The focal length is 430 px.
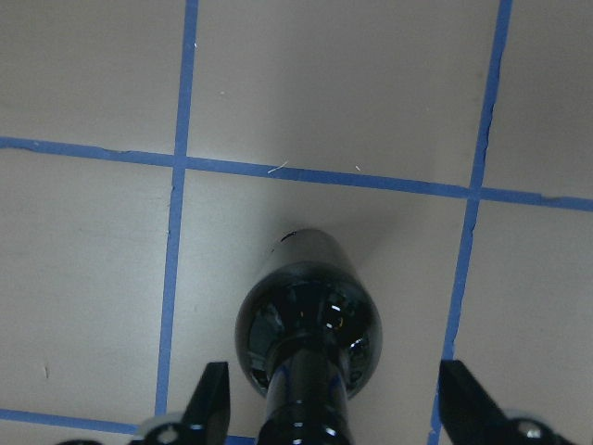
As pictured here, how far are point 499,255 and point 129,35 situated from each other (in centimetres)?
34.9

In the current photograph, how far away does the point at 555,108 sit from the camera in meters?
0.339

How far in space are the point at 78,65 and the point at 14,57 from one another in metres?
0.052

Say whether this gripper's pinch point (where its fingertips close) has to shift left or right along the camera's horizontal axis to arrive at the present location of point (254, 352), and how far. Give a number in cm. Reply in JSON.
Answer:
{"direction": "left", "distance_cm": 3.3}

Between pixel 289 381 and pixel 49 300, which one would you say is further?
pixel 49 300

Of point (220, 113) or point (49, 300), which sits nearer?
point (220, 113)

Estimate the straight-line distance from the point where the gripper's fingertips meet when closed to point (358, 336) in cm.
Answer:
3.7

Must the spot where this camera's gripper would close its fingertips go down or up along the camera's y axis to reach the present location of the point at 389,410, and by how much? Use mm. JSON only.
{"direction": "down", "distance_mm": 106}

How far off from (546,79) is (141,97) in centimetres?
32.2

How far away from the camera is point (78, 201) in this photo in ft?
1.169

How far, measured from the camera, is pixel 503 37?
0.333 metres

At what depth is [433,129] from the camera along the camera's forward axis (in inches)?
13.52

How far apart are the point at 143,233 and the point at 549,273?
341 mm

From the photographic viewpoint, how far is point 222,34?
13.28 inches

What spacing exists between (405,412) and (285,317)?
0.801 feet

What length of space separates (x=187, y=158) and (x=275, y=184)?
75 millimetres

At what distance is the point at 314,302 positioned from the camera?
19.2 centimetres

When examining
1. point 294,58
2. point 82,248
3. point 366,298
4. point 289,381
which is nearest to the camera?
point 289,381

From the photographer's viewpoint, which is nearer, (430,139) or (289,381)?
(289,381)

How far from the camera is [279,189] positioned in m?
0.352

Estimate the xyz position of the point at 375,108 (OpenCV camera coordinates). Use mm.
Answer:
(60, -91, 342)

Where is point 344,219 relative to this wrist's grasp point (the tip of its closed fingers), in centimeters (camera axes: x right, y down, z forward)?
(2.4, -6.1, 19.4)

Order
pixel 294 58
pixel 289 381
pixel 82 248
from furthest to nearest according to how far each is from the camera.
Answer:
pixel 82 248 > pixel 294 58 > pixel 289 381

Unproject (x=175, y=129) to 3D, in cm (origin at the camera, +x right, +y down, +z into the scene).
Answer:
(-10.1, -7.5, 34.7)

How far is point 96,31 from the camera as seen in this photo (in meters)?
0.339

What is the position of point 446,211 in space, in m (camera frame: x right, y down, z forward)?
(0.119, -0.008, 0.352)

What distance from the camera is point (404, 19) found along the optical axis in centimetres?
33.3
